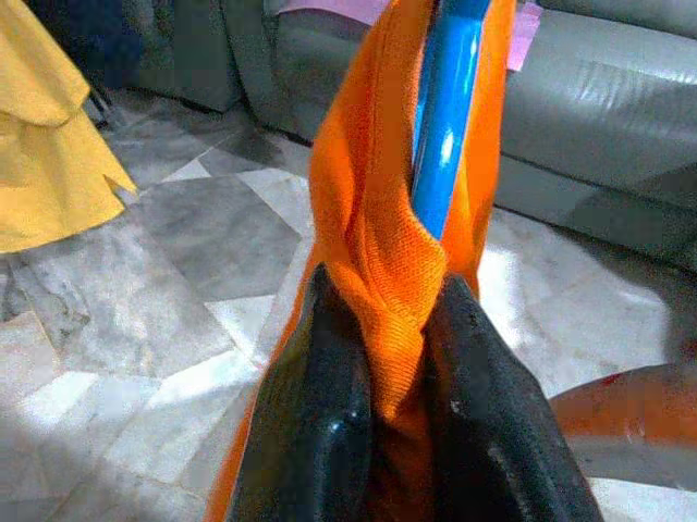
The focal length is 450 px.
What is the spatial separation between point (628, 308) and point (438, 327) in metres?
1.238

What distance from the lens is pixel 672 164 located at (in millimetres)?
943

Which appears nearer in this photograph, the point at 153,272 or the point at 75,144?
the point at 75,144

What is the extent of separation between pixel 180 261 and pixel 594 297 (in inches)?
41.00

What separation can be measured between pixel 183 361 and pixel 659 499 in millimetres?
971

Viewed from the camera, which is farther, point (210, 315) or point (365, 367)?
point (210, 315)

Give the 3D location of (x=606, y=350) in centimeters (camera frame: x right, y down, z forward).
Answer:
(59.0, 20.4, 101.4)

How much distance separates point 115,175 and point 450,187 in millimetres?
1035

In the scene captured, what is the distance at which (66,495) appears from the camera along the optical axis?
0.768 m

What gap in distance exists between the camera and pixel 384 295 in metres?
0.066

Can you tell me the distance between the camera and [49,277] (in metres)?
1.024

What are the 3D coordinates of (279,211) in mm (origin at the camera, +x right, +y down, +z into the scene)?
(-202, -143, 1226)

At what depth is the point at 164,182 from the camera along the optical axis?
125.3 centimetres

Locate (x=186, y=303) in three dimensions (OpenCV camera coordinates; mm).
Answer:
(-379, 94, 1008)

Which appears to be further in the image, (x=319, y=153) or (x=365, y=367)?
(x=319, y=153)

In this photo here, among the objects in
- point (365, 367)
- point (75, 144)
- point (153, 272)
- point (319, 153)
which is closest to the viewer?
point (365, 367)

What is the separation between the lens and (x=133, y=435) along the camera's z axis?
0.830m

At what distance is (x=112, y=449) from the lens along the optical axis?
0.813 m

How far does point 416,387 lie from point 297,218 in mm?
1172

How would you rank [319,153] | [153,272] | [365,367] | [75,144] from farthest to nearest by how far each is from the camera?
1. [153,272]
2. [75,144]
3. [319,153]
4. [365,367]

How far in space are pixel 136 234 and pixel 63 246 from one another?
17.0 cm

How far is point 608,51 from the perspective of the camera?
0.946m

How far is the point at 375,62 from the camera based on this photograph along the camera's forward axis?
80mm
